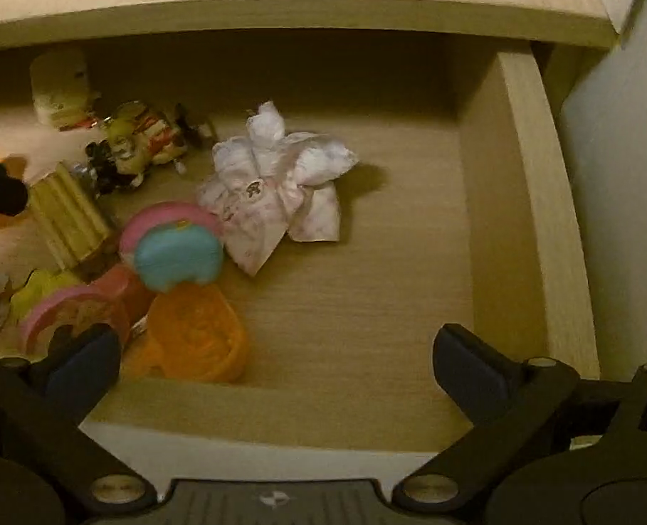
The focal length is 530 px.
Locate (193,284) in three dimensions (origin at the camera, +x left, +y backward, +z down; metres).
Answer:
(0.061, -0.244, 0.011)

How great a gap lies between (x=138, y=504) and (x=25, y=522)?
0.014 meters

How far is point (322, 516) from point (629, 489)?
39 millimetres

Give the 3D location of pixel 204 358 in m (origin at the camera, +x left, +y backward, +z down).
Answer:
(0.053, -0.232, 0.044)

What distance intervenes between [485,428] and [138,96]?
32.4 cm

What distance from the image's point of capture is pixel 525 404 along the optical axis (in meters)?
0.081

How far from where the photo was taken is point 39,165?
308mm

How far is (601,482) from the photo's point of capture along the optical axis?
0.188ft

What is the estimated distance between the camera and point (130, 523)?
2.02 inches

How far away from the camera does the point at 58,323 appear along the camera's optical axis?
227 millimetres

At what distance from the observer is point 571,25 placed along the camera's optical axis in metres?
0.210

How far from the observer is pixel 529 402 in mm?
81

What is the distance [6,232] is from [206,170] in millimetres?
131

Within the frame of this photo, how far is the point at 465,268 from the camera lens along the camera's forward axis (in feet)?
0.904

